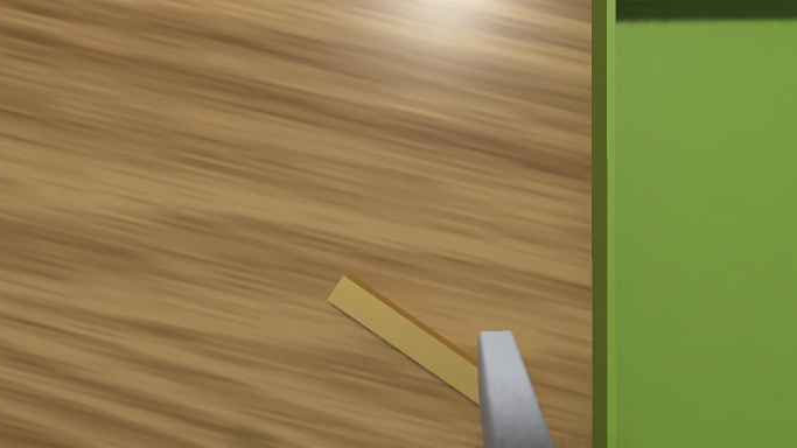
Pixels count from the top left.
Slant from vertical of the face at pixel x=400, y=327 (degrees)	90 degrees
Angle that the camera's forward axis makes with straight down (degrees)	8 degrees
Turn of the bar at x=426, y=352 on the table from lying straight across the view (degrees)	34 degrees
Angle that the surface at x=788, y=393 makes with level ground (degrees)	0 degrees
